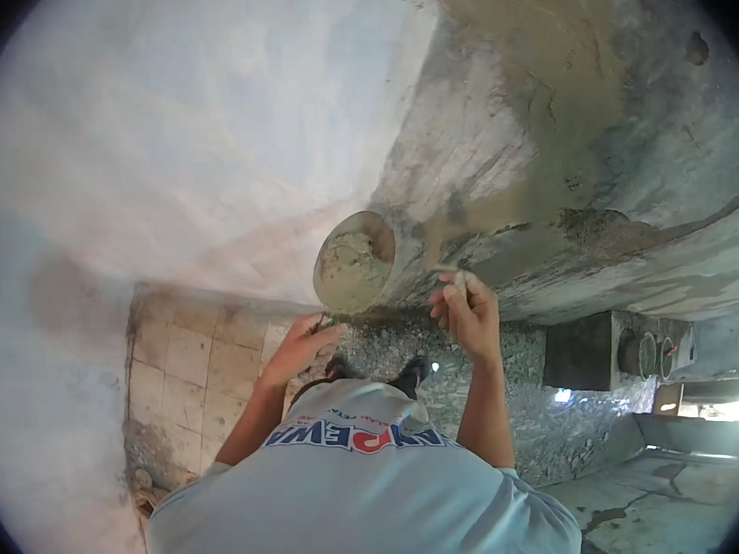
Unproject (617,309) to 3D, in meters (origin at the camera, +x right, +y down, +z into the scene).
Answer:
(1.297, 0.156, 1.054)

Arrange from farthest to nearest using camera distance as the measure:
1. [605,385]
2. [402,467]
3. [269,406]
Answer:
[605,385] → [269,406] → [402,467]

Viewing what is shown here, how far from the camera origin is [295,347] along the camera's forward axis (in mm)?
401

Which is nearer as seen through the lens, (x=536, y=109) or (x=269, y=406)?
(x=536, y=109)

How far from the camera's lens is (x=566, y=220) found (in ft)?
1.463

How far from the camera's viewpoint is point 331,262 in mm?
398

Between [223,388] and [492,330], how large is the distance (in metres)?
1.505

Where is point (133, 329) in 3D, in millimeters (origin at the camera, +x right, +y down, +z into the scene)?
(-1465, 308, 1281)

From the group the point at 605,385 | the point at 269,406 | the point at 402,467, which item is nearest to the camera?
the point at 402,467

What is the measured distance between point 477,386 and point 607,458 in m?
2.577

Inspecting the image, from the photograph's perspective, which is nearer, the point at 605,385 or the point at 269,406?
the point at 269,406

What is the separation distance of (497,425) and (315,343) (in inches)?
12.28

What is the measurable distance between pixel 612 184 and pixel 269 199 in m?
0.586

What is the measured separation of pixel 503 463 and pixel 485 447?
5.2cm

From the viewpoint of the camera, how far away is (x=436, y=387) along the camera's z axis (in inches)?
57.28

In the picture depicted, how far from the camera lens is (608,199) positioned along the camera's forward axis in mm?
339

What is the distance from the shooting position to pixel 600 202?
1.171 ft

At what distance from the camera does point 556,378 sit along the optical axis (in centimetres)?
133.8

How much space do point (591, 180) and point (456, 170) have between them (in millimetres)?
216

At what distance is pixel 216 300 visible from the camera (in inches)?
56.19

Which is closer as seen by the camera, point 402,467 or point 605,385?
point 402,467

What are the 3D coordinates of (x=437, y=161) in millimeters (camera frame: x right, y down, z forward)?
(93, -160, 361)

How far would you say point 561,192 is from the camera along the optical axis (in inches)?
14.40
